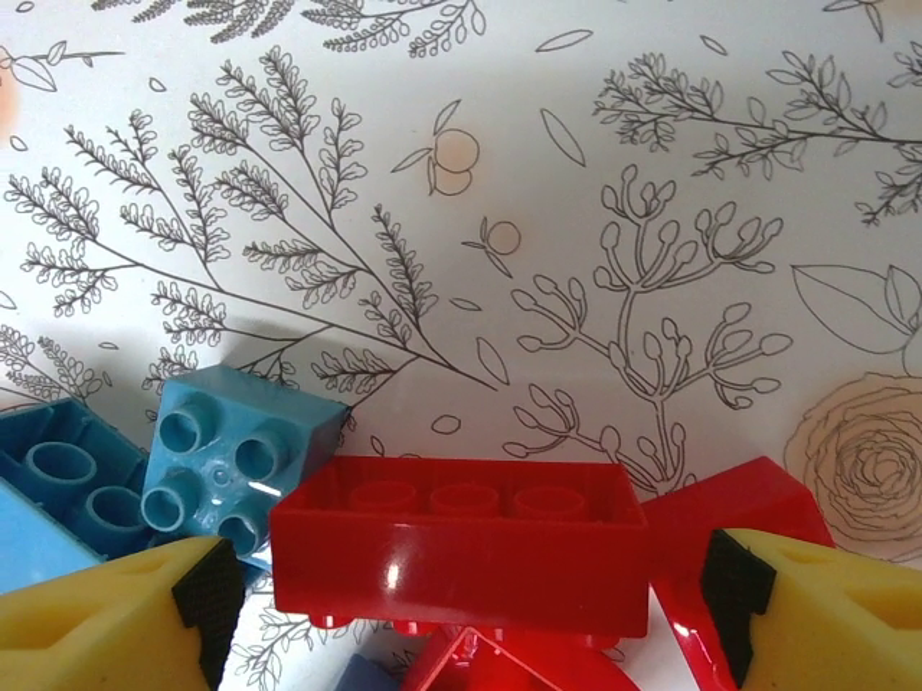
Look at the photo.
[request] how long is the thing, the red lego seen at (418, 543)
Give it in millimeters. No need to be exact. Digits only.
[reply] 60
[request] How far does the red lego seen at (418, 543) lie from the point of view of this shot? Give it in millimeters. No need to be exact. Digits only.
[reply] 87
